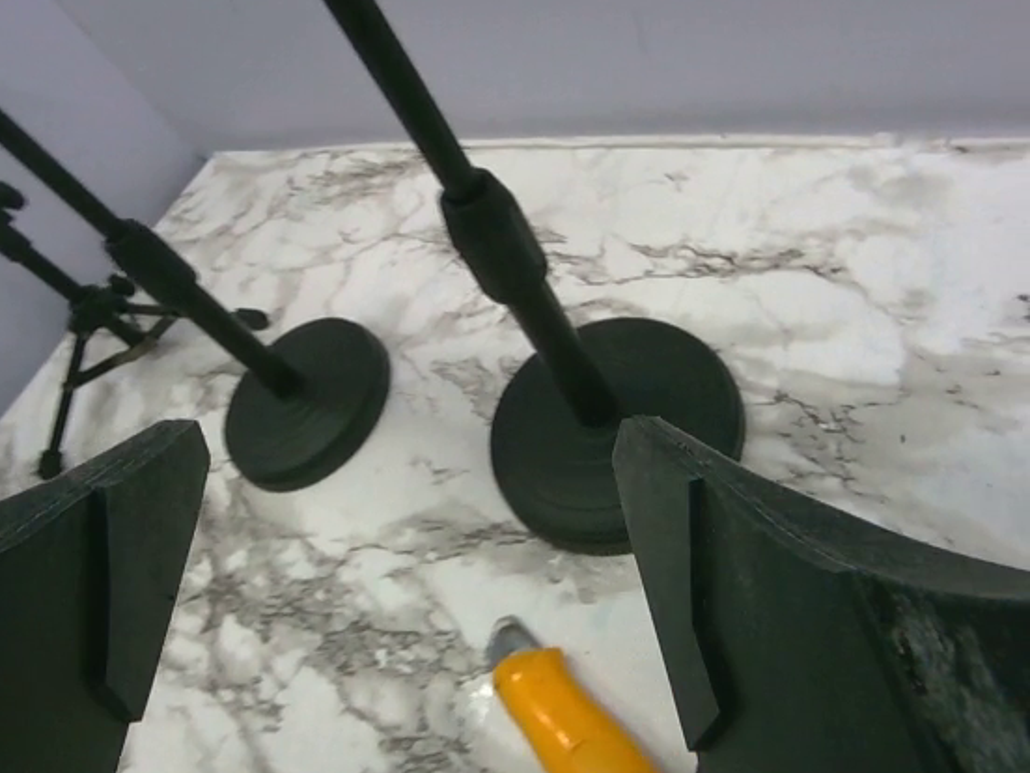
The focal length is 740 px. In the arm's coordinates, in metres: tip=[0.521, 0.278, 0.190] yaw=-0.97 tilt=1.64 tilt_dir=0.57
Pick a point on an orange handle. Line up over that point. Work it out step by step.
Orange handle: pixel (573, 730)
Spot straight below the gripper: (635, 692)
Gap right in the picture ≈ -0.019 m
Gap up in the picture ≈ -0.014 m
Picture right, in the arm's axes = (cos(yaw), sin(yaw)) = (cos(-0.97), sin(-0.97)) = (0.565, -0.825)
Picture up, in the arm's axes = (-sin(yaw), cos(yaw)) = (0.825, 0.565)
Move = gap right * picture right + gap up * picture up = -0.019 * (0.565, -0.825) + (-0.014) * (0.825, 0.565) = (-0.022, 0.008) m
New position = tip + move = (0.521, 0.278) + (-0.022, 0.008) = (0.499, 0.286) m
Length of the move = sqrt((-0.022)^2 + 0.008^2) = 0.023 m
Lined up to begin with (within 0.02 m)? 0.023 >= 0.02, so no
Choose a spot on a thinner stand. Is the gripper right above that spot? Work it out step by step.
Thinner stand: pixel (312, 404)
Spot straight below the gripper: (635, 692)
Gap right in the picture ≈ -0.140 m
Gap up in the picture ≈ 0.167 m
Picture right, in the arm's axes = (cos(yaw), sin(yaw)) = (cos(-0.97), sin(-0.97)) = (0.565, -0.825)
Picture up, in the arm's axes = (-sin(yaw), cos(yaw)) = (0.825, 0.565)
Move = gap right * picture right + gap up * picture up = -0.140 * (0.565, -0.825) + 0.167 * (0.825, 0.565) = (0.059, 0.210) m
New position = tip + move = (0.521, 0.278) + (0.059, 0.210) = (0.580, 0.488) m
Length of the move = sqrt(0.059^2 + 0.210^2) = 0.218 m
Lined up (within 0.02 m)? 0.218 >= 0.02, so no
